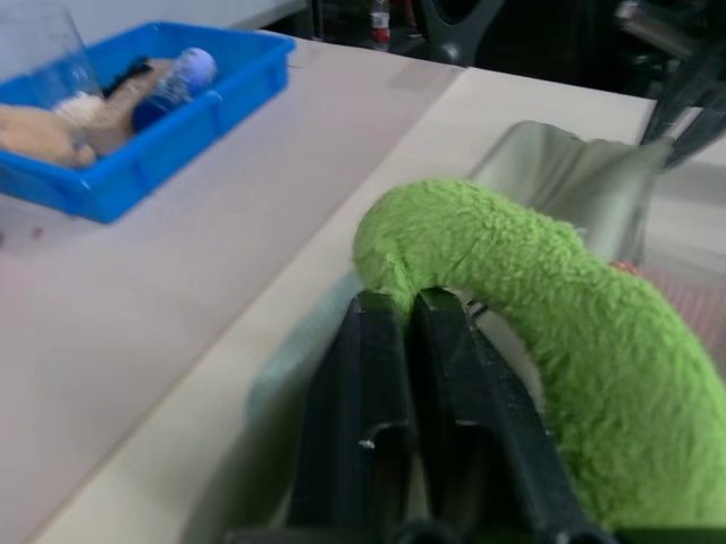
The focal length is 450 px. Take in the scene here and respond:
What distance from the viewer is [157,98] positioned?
48.1 cm

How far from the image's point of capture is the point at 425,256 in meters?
0.09

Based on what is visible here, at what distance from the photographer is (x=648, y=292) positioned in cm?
7.5

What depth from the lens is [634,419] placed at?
0.07 m

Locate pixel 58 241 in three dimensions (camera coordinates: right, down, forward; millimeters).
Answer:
(-266, -27, 390)

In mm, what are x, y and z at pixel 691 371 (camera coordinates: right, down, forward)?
(49, 15, 66)

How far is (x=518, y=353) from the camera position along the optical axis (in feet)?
0.28

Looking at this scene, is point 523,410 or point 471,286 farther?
point 471,286

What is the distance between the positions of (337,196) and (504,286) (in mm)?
353

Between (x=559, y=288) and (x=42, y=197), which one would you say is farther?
(x=42, y=197)

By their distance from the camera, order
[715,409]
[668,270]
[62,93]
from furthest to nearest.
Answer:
1. [62,93]
2. [668,270]
3. [715,409]

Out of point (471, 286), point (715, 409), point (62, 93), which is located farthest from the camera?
point (62, 93)

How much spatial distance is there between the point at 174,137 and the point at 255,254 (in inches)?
6.54

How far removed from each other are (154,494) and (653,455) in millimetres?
247

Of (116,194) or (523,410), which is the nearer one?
(523,410)

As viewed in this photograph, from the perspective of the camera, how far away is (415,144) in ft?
1.63

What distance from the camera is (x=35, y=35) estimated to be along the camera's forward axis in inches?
17.41

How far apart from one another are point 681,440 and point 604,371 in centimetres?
1.3

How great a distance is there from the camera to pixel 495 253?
8.9 cm

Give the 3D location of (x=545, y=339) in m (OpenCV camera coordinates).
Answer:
(0.032, 0.012, 0.079)

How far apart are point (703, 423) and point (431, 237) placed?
5.4 cm

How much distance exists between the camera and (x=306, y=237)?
0.39 m
